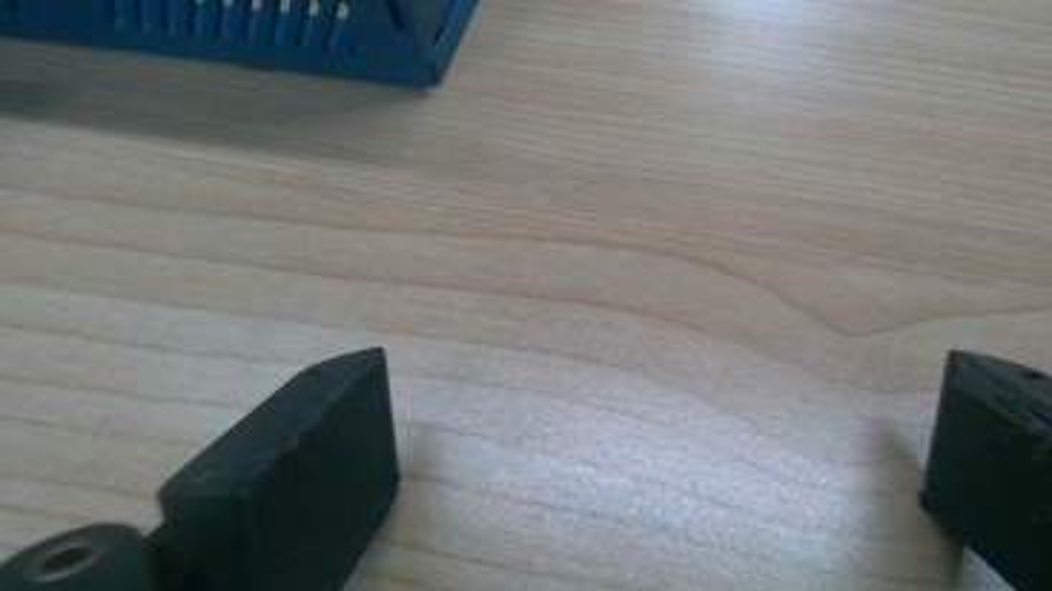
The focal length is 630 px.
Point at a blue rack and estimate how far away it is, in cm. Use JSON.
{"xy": [385, 41], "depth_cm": 13.2}
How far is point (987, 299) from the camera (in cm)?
11.6
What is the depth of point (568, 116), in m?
0.139
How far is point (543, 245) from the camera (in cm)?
12.2
